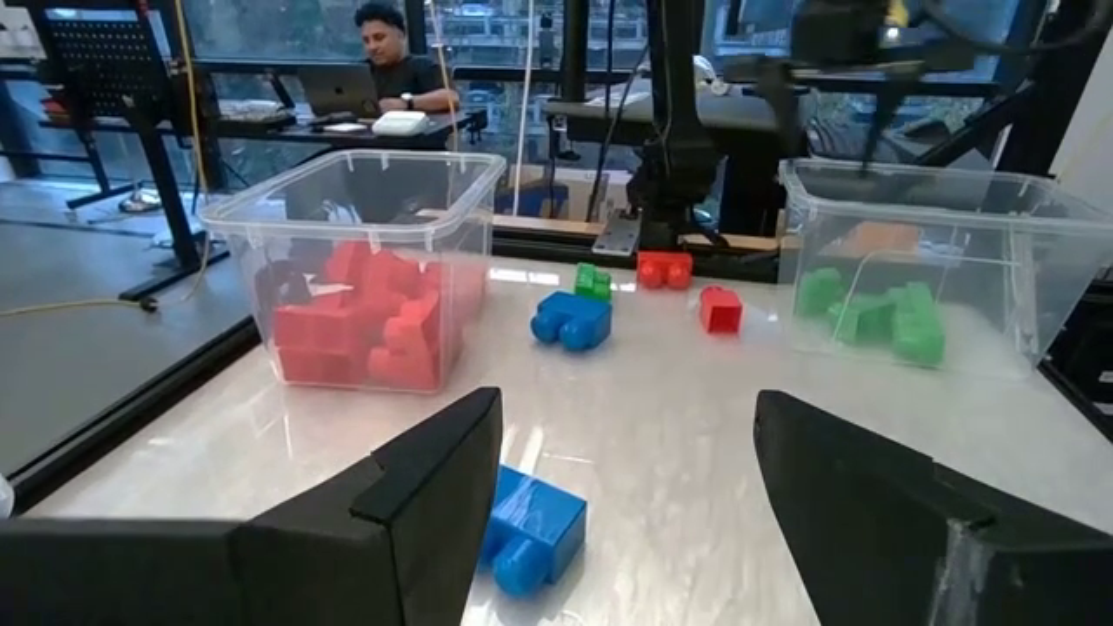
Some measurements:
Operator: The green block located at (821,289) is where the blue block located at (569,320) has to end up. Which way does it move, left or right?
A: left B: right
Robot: B
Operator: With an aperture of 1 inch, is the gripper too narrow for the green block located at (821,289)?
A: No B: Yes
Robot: B
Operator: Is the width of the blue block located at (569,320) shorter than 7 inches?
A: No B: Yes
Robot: B
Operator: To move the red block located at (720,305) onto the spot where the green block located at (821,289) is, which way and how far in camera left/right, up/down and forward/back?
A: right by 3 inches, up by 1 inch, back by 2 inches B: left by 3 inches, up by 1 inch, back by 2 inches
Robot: A
